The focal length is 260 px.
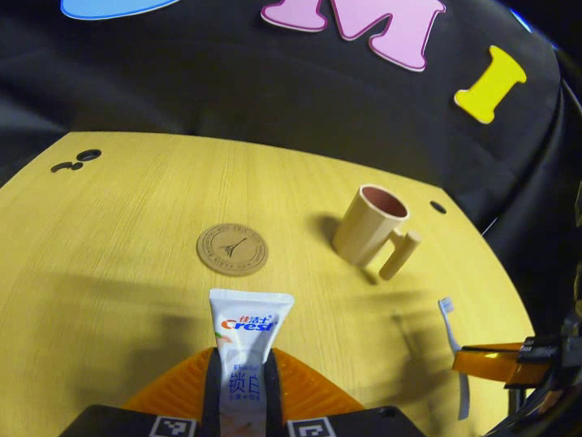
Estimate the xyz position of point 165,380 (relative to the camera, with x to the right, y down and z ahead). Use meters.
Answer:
(-0.052, 0.080, 0.083)

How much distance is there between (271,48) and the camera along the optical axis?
1.305ft

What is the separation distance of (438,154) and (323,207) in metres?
0.460

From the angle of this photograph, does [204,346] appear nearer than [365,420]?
No

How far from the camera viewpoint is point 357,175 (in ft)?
2.013

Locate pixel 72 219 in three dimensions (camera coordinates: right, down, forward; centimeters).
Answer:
(-29.0, -0.6, 26.1)

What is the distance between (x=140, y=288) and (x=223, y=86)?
1.482 feet

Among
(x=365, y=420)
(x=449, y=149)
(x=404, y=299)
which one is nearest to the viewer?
(x=365, y=420)

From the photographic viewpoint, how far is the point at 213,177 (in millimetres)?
437

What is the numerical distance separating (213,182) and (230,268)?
20.2 cm

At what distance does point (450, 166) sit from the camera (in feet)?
2.241

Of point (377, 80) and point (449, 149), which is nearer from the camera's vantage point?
point (377, 80)

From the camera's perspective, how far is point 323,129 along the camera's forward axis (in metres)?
0.576

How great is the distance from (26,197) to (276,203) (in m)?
0.428

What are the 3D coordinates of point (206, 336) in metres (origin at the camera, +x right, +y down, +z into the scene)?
(-0.077, 0.127, 0.213)

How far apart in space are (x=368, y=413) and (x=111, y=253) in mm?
301

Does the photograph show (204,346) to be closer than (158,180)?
Yes

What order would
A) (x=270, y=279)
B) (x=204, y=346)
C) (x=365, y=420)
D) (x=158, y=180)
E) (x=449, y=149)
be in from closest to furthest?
(x=365, y=420) < (x=204, y=346) < (x=270, y=279) < (x=158, y=180) < (x=449, y=149)

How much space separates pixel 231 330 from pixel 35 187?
445 millimetres

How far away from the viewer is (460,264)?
1.542ft

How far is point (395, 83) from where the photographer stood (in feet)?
1.572

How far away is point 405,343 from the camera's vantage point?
274 mm

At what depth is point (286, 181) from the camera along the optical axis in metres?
0.497
